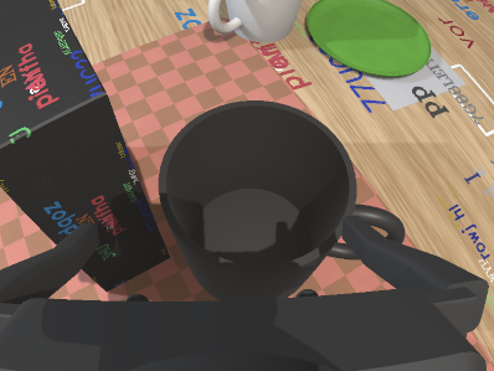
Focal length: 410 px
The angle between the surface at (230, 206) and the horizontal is 0 degrees.
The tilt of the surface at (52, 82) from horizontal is 0 degrees.
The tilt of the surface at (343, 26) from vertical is 90 degrees.
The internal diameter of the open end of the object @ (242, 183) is 3.5 inches.
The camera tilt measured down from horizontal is 60 degrees.
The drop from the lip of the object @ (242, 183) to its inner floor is 3.3 inches.
